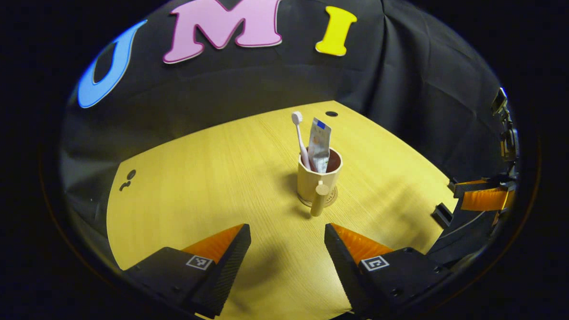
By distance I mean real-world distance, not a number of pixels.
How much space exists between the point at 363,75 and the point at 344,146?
1.796ft

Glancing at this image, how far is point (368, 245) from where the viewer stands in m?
0.085

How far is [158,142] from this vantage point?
1.466ft

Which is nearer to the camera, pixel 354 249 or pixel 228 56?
pixel 354 249

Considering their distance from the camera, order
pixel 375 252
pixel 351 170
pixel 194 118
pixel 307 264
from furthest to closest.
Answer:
pixel 194 118, pixel 351 170, pixel 307 264, pixel 375 252

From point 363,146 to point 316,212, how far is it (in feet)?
1.017

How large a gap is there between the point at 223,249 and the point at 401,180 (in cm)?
43.5

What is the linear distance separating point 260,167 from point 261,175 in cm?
2.6

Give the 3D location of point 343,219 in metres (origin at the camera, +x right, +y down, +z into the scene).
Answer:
(0.117, 0.134, 0.268)

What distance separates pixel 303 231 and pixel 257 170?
20.0 cm

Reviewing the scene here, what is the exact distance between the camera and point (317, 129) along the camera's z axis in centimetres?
24.7

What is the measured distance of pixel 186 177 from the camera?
354 millimetres

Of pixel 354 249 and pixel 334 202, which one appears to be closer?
pixel 354 249

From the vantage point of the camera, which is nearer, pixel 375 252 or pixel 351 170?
pixel 375 252

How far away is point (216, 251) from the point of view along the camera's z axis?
82 millimetres

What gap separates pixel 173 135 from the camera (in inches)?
18.26

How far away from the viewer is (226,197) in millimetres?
313

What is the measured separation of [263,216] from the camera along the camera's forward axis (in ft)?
0.925

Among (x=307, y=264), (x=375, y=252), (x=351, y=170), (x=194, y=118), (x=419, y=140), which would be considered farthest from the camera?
(x=419, y=140)

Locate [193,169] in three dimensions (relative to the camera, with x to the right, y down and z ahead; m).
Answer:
(-0.253, 0.031, 0.375)

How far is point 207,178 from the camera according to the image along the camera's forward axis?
35.3 centimetres

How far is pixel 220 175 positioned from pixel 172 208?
0.161 metres

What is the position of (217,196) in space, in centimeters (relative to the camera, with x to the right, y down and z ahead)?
(-15.1, 9.3, 31.4)
